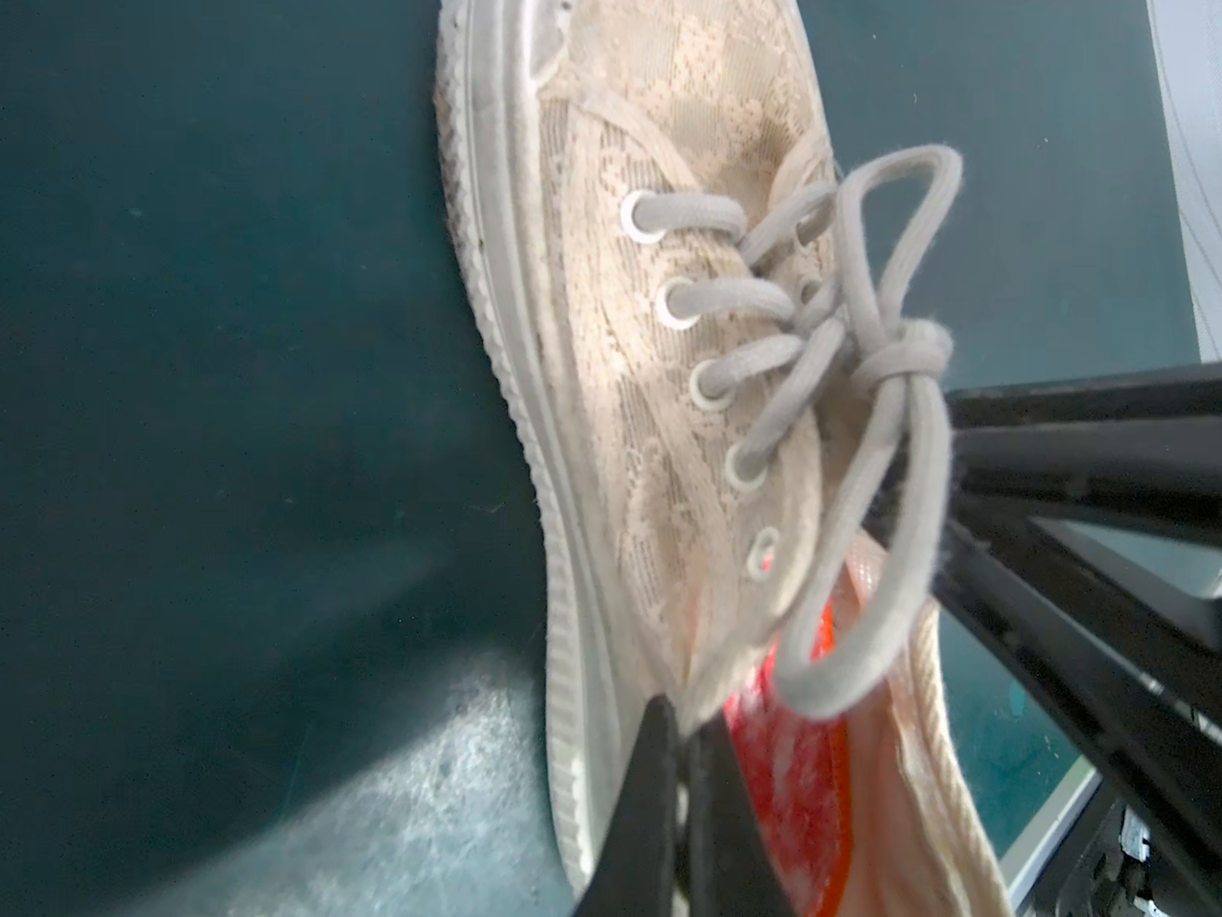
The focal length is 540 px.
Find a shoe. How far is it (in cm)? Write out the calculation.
Position in the image: (684, 316)
Edge pixels: (516, 426), (950, 351)
Apparent span = √((950 - 516)² + (426 - 351)²) = 440 px
Real span ≈ 8.9 cm
Distance = focal length · real span / apparent span = 540 · 8.9 / 440 = 10.9 cm
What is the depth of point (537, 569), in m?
0.132
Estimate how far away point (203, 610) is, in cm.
9.8
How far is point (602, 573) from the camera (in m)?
0.109
